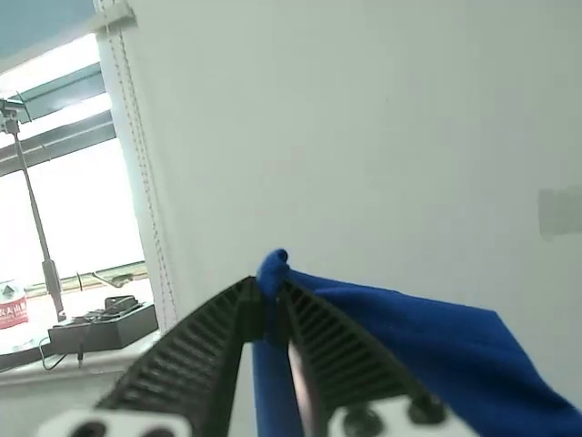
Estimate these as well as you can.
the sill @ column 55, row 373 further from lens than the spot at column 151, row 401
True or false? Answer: true
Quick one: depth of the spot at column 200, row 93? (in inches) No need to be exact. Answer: 25 in
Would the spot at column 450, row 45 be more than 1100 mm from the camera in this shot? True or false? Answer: false
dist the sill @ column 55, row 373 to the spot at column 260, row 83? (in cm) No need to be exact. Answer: 59 cm
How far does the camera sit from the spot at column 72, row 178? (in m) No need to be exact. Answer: 0.92 m
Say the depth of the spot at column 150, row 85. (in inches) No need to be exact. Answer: 25 in
